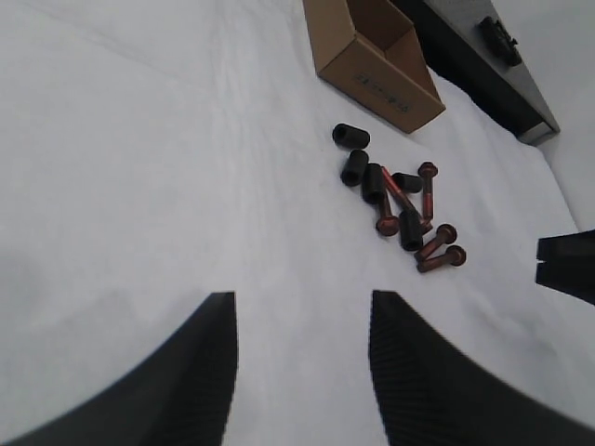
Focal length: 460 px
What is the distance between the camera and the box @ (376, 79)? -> Approximately 45.2cm
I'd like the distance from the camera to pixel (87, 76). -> Approximately 25.7cm
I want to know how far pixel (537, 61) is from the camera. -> Approximately 103.9cm
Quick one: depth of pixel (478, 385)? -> Approximately 7.5cm
